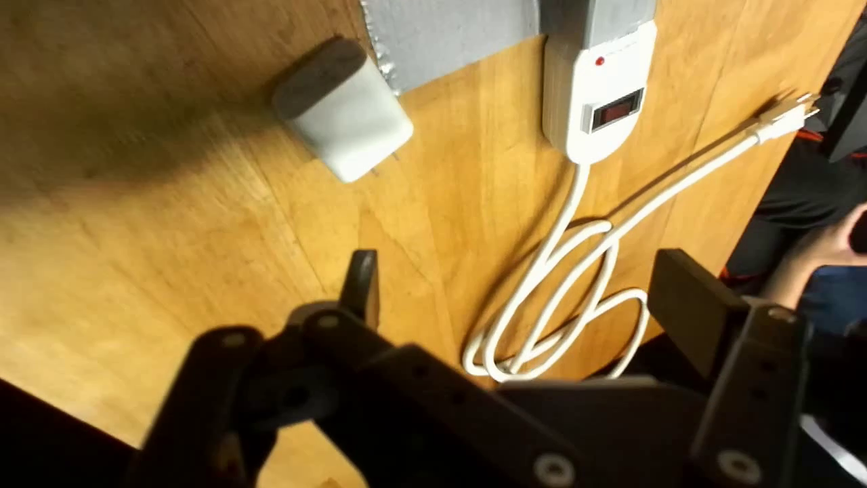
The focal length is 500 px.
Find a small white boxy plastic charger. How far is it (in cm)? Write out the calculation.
Position in the image: (335, 102)
Edge pixels: (304, 64), (386, 156)
Size in the image = sqrt((386 - 304)**2 + (156 - 64)**2) = 123 px
Physical size ~ 4.9 cm
Depth = focal length * physical size / size in the image = 500 * 4.9 / 123 = 19.9 cm
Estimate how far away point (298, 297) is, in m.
0.29
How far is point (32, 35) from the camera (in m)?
0.16
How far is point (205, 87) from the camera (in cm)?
19.1
